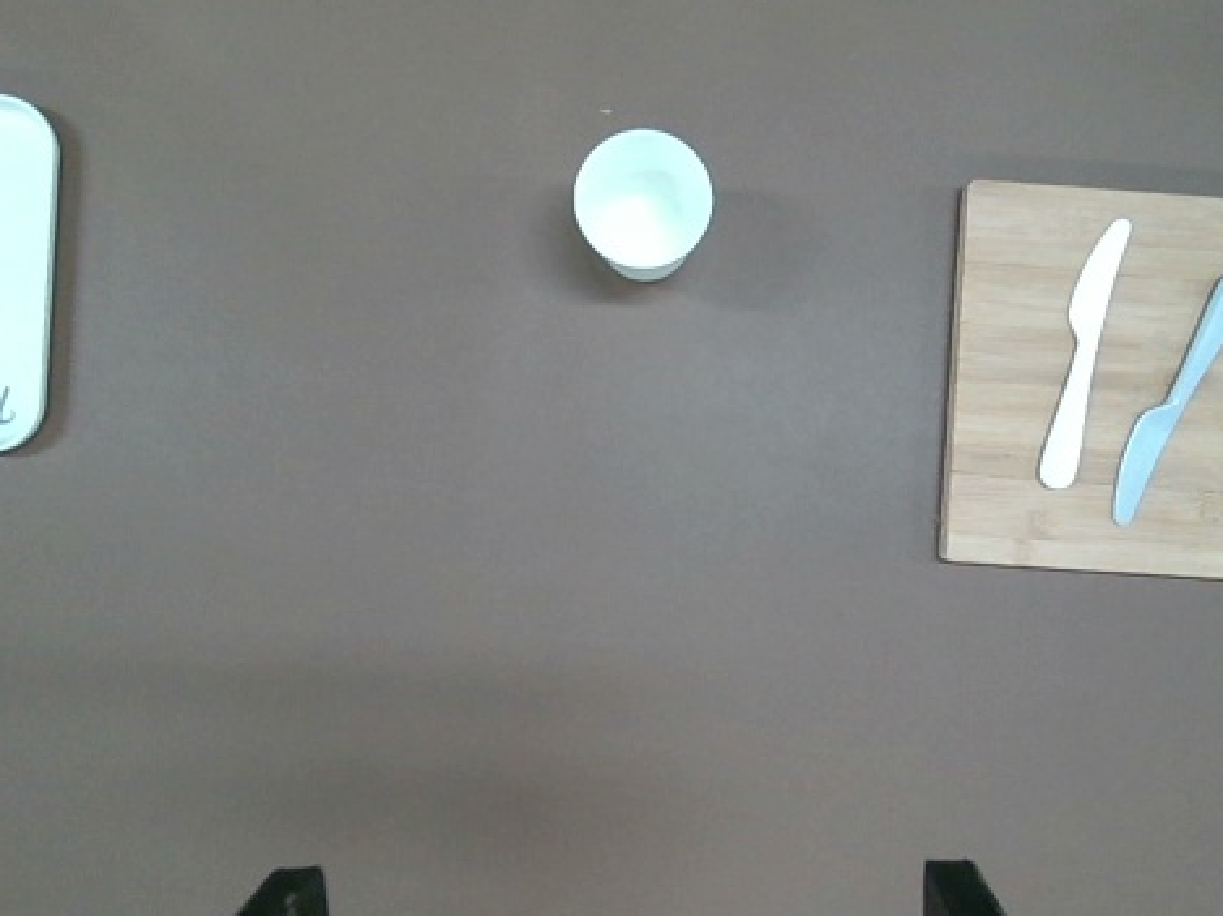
Operator: The cup @ <642, 183> stays put; if you carried the white knife @ <1060, 463> there, would you move it right or left across the image?
Robot: left
Operator: Estimate the width of the cup @ <642, 183>: is it below 40 mm?
Robot: Nope.
Operator: In the image, does the cup @ <642, 183> appear up or down from the white knife @ <1060, 463>?
Robot: up
